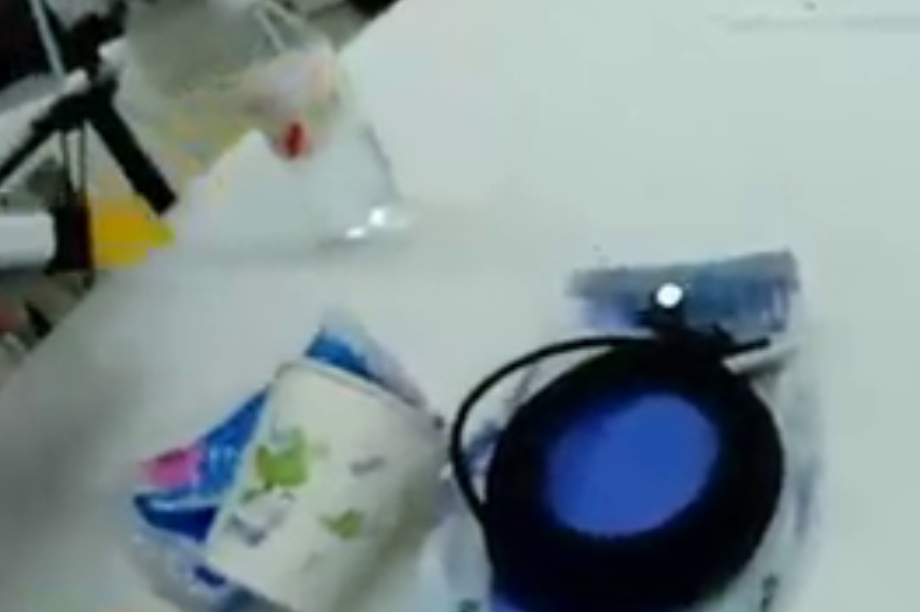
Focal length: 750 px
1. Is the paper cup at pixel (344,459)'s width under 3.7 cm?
no
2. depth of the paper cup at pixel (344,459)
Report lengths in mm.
246 mm
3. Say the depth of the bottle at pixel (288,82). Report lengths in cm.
39.9 cm
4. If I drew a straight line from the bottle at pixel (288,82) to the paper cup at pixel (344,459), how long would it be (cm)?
23.4 cm
